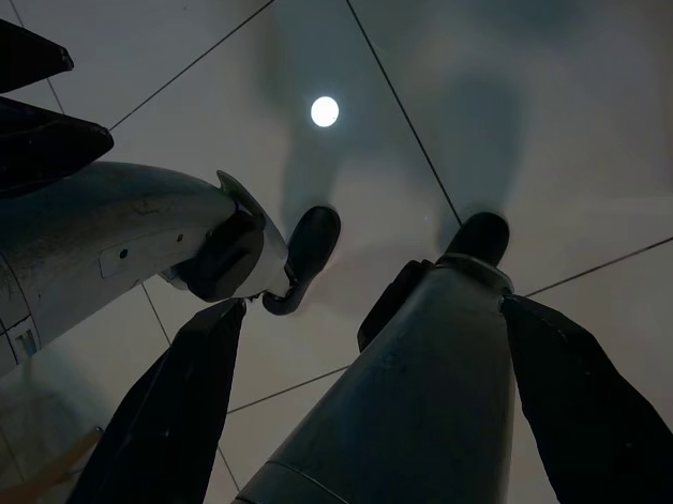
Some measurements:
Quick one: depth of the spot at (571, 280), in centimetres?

57 cm

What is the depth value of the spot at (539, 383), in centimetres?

9 cm

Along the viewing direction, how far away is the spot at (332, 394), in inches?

6 in

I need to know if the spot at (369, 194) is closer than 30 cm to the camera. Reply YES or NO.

NO

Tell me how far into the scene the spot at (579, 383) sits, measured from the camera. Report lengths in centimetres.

8 cm

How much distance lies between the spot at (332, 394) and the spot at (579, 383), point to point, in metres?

0.08 m

